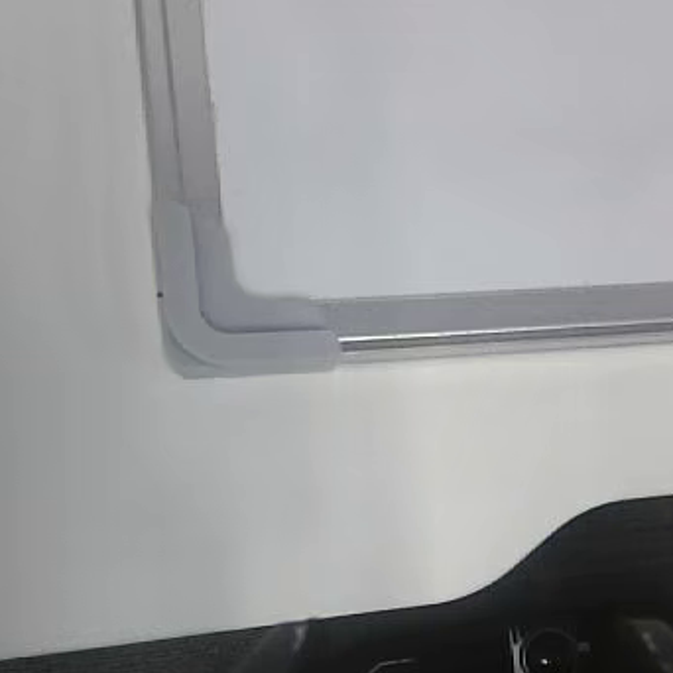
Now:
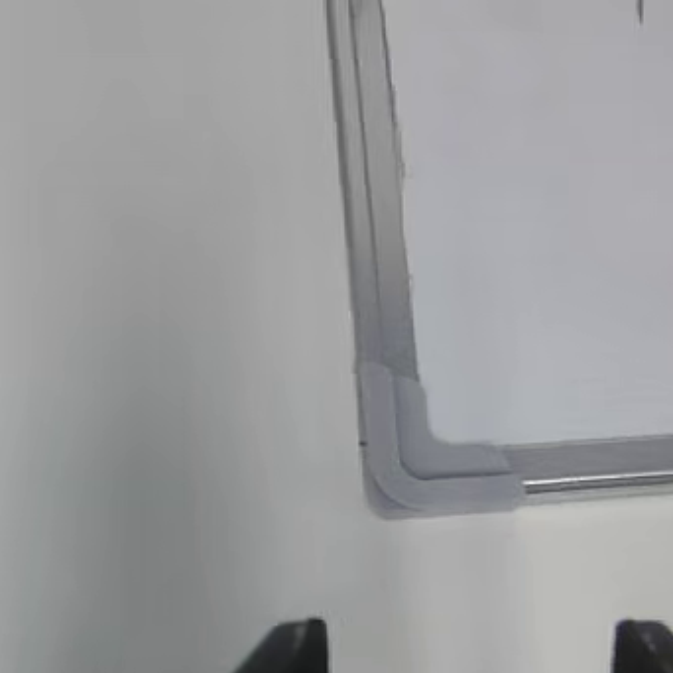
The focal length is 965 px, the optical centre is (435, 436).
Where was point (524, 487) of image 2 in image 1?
[340, 343]
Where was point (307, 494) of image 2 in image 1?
[95, 351]
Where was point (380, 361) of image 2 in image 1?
[178, 199]
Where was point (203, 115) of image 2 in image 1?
out of view
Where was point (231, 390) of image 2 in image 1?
[0, 229]
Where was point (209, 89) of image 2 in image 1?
out of view
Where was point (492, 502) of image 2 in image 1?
[306, 361]
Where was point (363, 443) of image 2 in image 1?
[160, 294]
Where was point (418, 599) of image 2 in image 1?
[224, 466]
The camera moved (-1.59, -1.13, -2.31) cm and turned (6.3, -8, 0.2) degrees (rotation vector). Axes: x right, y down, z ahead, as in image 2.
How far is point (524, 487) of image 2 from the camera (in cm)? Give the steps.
Same point in image 1: (340, 343)
Lens distortion: small
Corrected for the turn = (340, 343) rotated by (-6.3, 8, -0.2) degrees = (475, 450)
Disparity in x = 475 - 524 = -49 px
Pixels from centre = 475 - 435 = 40 px
Depth = (focal length * move right - pixels from centre * move ahead) / disparity = (965 * (-1.59) - 40 * (-2.31)) / (-49) = (-1534.35 - (-92.4)) / (-49) = -1441.95 / (-49) = 29.4 cm
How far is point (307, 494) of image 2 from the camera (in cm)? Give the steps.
Same point in image 1: (95, 351)
Lens distortion: small
Corrected for the turn = (95, 351) rotated by (-6.3, 8, -0.2) degrees = (241, 460)
Disparity in x = 241 - 307 = -66 px
Pixels from centre = 241 - 435 = -194 px
Depth = (focal length * move right - pixels from centre * move ahead) / disparity = (965 * (-1.59) - (-194) * (-2.31)) / (-66) = (-1534.35 - 448.14) / (-66) = -1982.49 / (-66) = 30.0 cm
